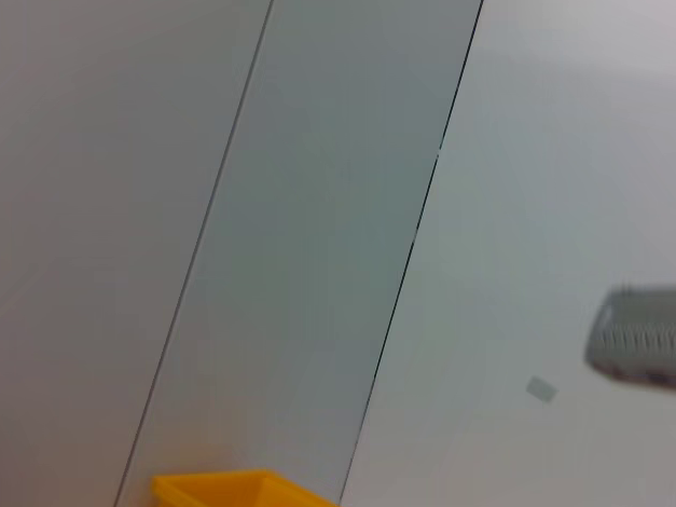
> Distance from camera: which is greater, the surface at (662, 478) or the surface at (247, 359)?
surface at (662, 478)
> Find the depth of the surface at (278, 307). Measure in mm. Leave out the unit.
606
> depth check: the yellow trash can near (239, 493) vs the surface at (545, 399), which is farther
surface at (545, 399)
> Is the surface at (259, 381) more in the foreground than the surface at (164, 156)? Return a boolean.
False
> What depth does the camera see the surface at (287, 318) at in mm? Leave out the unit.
622
